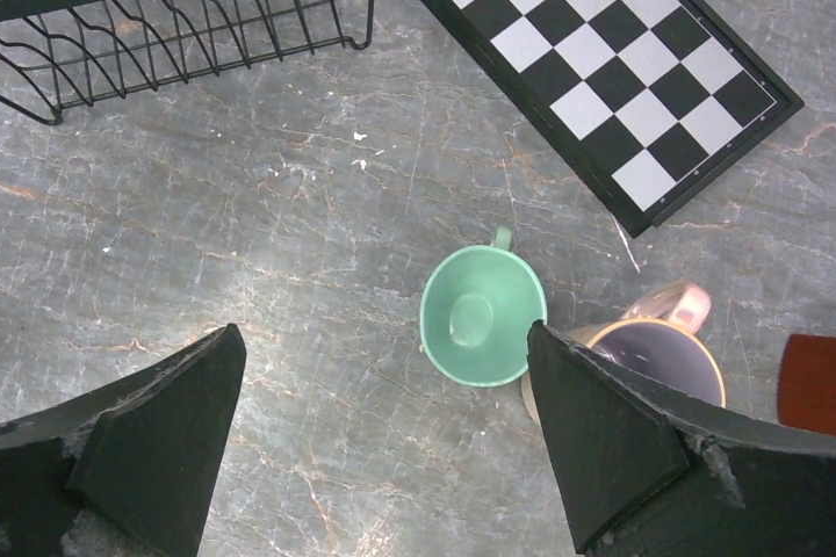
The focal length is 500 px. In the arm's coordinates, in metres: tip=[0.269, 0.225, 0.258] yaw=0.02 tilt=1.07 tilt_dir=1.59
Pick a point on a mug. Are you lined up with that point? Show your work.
Mug: pixel (647, 341)
Where the gripper would land, going straight down: (389, 360)
Offset right in the image ≈ 0.161 m
Offset up in the image ≈ 0.009 m
Image right, in the arm's axes = (cos(yaw), sin(yaw)) = (cos(0.02), sin(0.02)) = (1.000, 0.020)
Image up, in the arm's axes = (-sin(yaw), cos(yaw)) = (-0.020, 1.000)
Move = offset right × image right + offset up × image up = 0.161 × (1.000, 0.020) + 0.009 × (-0.020, 1.000) = (0.161, 0.012) m
Target = tip + move = (0.269, 0.225) + (0.161, 0.012) = (0.430, 0.237) m
Distance to move = √(0.161² + 0.012²) = 0.161 m
Lined up (within 0.02 m)? 0.161 ≥ 0.02, so no
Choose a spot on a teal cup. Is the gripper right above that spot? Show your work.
Teal cup: pixel (483, 302)
Where the gripper would land, going straight down: (389, 360)
Offset right in the image ≈ 0.074 m
Offset up in the image ≈ 0.045 m
Image right, in the arm's axes = (cos(yaw), sin(yaw)) = (cos(0.02), sin(0.02)) = (1.000, 0.020)
Image up, in the arm's axes = (-sin(yaw), cos(yaw)) = (-0.020, 1.000)
Move = offset right × image right + offset up × image up = 0.074 × (1.000, 0.020) + 0.045 × (-0.020, 1.000) = (0.073, 0.046) m
Target = tip + move = (0.269, 0.225) + (0.073, 0.046) = (0.342, 0.271) m
Distance to move = √(0.073² + 0.046²) = 0.086 m
Lined up (within 0.02 m)? 0.086 ≥ 0.02, so no
